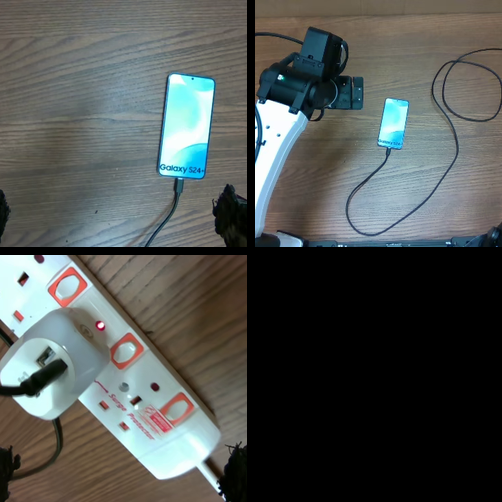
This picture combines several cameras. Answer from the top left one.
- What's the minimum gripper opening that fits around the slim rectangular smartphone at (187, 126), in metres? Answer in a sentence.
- A grasp on the slim rectangular smartphone at (187, 126) requires a jaw opening of about 0.072 metres.
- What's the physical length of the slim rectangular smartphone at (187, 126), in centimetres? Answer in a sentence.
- The longest visible dimension of the slim rectangular smartphone at (187, 126) is 15.6 centimetres.
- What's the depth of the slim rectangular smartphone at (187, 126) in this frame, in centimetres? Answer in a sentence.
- The estimated depth of the slim rectangular smartphone at (187, 126) from the camera is 34.1 centimetres.
